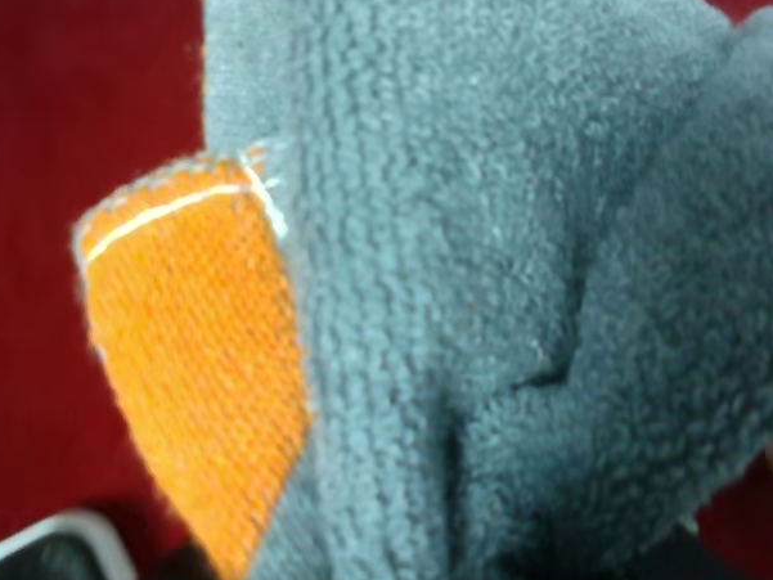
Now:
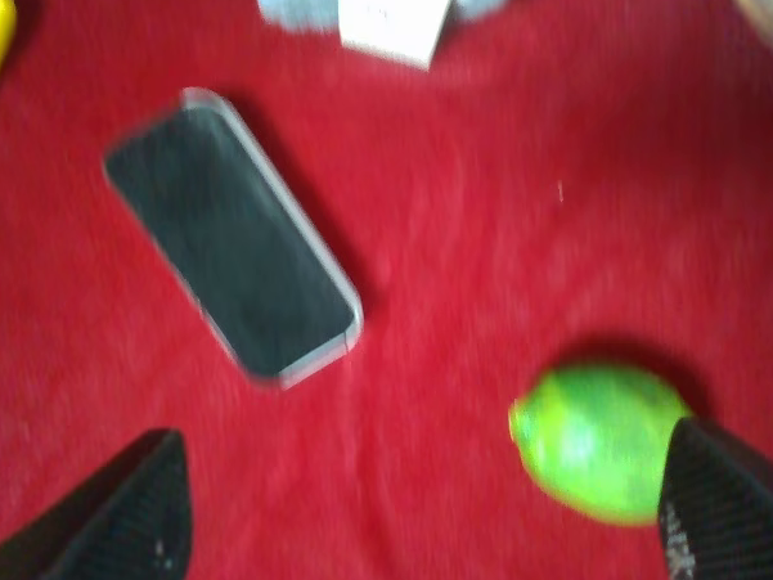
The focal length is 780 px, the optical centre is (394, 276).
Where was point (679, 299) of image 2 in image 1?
out of view
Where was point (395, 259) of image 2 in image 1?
out of view
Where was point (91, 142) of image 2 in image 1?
out of view
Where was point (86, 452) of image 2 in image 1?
out of view
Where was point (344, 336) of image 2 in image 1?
out of view
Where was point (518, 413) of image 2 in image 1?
out of view
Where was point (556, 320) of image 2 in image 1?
out of view
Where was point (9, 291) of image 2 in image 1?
out of view
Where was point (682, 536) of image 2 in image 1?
on the gripper
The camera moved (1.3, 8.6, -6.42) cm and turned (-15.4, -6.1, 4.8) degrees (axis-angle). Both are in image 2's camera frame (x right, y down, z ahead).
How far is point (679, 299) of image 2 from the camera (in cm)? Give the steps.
Same point in image 1: out of view, so can't triangulate
Depth ≈ 36.2 cm
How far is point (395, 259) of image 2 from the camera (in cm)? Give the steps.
Same point in image 1: out of view, so can't triangulate
Depth ≈ 35.9 cm
